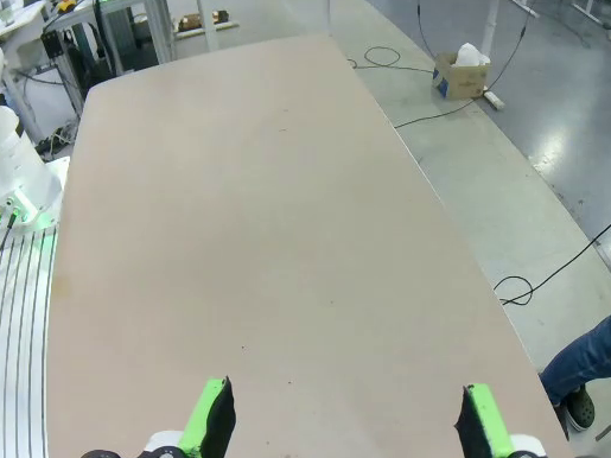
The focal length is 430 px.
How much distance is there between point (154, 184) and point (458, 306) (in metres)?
0.522

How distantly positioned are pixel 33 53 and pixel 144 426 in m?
2.335

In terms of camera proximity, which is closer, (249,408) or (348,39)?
(249,408)

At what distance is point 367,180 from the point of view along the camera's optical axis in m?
0.615

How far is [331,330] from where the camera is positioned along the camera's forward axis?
0.485 meters

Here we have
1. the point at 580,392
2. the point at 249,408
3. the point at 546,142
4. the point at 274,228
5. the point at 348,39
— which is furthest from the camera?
the point at 348,39

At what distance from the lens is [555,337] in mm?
1224

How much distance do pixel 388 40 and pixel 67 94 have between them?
2.008 m

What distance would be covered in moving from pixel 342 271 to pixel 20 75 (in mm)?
2401

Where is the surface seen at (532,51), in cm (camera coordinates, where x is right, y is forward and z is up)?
(139.9, 228.4, 112.2)

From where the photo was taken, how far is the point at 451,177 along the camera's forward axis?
67.47 inches

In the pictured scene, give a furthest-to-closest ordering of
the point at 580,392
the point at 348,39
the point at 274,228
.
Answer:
the point at 348,39, the point at 580,392, the point at 274,228

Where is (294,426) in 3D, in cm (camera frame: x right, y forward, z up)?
(-1.2, 42.4, -20.8)

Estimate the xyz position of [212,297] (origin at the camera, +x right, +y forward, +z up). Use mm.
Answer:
(-120, 545, -87)

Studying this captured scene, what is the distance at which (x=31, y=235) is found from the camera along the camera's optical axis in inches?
35.40

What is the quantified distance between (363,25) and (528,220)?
182.6 centimetres

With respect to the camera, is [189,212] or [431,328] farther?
[189,212]

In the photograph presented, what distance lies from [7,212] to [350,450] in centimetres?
88.5

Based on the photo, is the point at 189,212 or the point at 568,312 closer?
the point at 189,212

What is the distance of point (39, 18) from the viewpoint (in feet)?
6.200

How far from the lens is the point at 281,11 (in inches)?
113.79

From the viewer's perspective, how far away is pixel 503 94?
2043 mm

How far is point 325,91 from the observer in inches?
30.31
